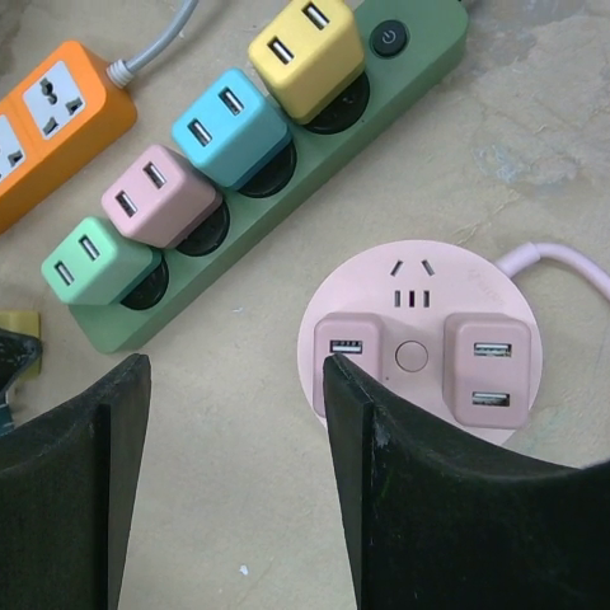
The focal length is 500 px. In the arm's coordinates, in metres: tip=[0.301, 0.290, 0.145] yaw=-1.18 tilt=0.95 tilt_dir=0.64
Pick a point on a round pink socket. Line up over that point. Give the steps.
Round pink socket: pixel (411, 285)
Going straight down, the gripper lands at: (307, 345)
Offset right in the picture ≈ 0.049 m
Offset up in the picture ≈ 0.029 m
Picture right, in the arm's axes = (cos(yaw), sin(yaw)) = (cos(-1.18), sin(-1.18)) = (0.381, -0.925)
Picture up, in the arm's axes = (-sin(yaw), cos(yaw)) = (0.925, 0.381)
Move = offset right * picture right + offset up * picture up = 0.049 * (0.381, -0.925) + 0.029 * (0.925, 0.381) = (0.045, -0.034) m
New position = tip + move = (0.301, 0.290) + (0.045, -0.034) = (0.346, 0.256) m
Distance to move = sqrt(0.045^2 + (-0.034)^2) = 0.056 m
Lined up before the move (within 0.02 m)? 0.056 >= 0.02, so no
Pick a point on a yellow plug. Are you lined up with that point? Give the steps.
Yellow plug: pixel (18, 320)
Going straight down, the gripper lands at: (307, 345)
Offset right in the picture ≈ -0.185 m
Offset up in the picture ≈ 0.012 m
Picture right, in the arm's axes = (cos(yaw), sin(yaw)) = (cos(-1.18), sin(-1.18)) = (0.381, -0.925)
Picture up, in the arm's axes = (-sin(yaw), cos(yaw)) = (0.925, 0.381)
Move = offset right * picture right + offset up * picture up = -0.185 * (0.381, -0.925) + 0.012 * (0.925, 0.381) = (-0.059, 0.176) m
New position = tip + move = (0.301, 0.290) + (-0.059, 0.176) = (0.242, 0.466) m
Distance to move = sqrt((-0.059)^2 + 0.176^2) = 0.186 m
Lined up (within 0.02 m)? 0.186 >= 0.02, so no
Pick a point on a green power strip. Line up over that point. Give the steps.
Green power strip: pixel (423, 32)
Going straight down, the gripper lands at: (307, 345)
Offset right in the picture ≈ 0.055 m
Offset up in the picture ≈ 0.142 m
Picture right, in the arm's axes = (cos(yaw), sin(yaw)) = (cos(-1.18), sin(-1.18)) = (0.381, -0.925)
Picture up, in the arm's axes = (-sin(yaw), cos(yaw)) = (0.925, 0.381)
Move = offset right * picture right + offset up * picture up = 0.055 * (0.381, -0.925) + 0.142 * (0.925, 0.381) = (0.152, 0.003) m
New position = tip + move = (0.301, 0.290) + (0.152, 0.003) = (0.453, 0.293) m
Distance to move = sqrt(0.152^2 + 0.003^2) = 0.152 m
Lined up before the move (within 0.02 m)? 0.152 >= 0.02, so no
